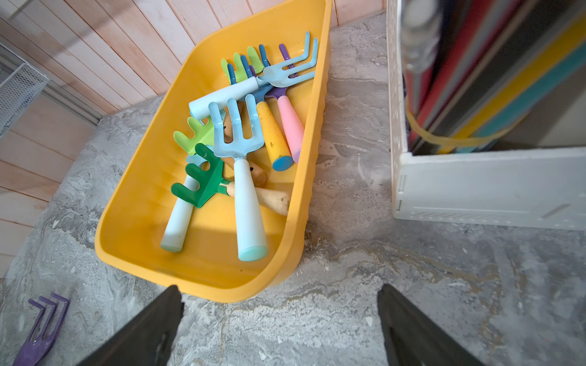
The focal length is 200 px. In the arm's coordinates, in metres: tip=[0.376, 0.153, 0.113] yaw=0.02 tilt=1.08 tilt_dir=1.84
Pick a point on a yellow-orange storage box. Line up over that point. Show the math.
Yellow-orange storage box: at (133, 177)
Going straight down, the gripper lands at: (331, 306)
Offset right in the image ≈ -0.224 m
Offset up in the image ≈ 0.135 m
Image right, in the arm's axes = (cos(yaw), sin(yaw)) = (cos(0.02), sin(0.02)) = (1.000, 0.020)
Image up, in the arm's axes = (-sin(yaw), cos(yaw)) = (-0.020, 1.000)
Move = offset right × image right + offset up × image up = -0.224 × (1.000, 0.020) + 0.135 × (-0.020, 1.000) = (-0.227, 0.131) m
New position = tip + move = (0.376, 0.153) + (-0.227, 0.131) = (0.149, 0.284) m
Distance to move = √((-0.227)² + 0.131²) = 0.262 m
Already lined up (within 0.02 m)? 0.262 ≥ 0.02, so no
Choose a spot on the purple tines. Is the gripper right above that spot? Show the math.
Purple tines: at (38, 346)
Going straight down, the gripper lands at: (331, 306)
Offset right in the image ≈ -0.422 m
Offset up in the image ≈ -0.046 m
Image right, in the arm's axes = (cos(yaw), sin(yaw)) = (cos(0.02), sin(0.02)) = (1.000, 0.020)
Image up, in the arm's axes = (-sin(yaw), cos(yaw)) = (-0.020, 1.000)
Move = offset right × image right + offset up × image up = -0.422 × (1.000, 0.020) + (-0.046) × (-0.020, 1.000) = (-0.421, -0.054) m
New position = tip + move = (0.376, 0.153) + (-0.421, -0.054) = (-0.045, 0.099) m
Distance to move = √((-0.421)² + (-0.054)²) = 0.424 m
Lined up (within 0.02 m)? 0.424 ≥ 0.02, so no
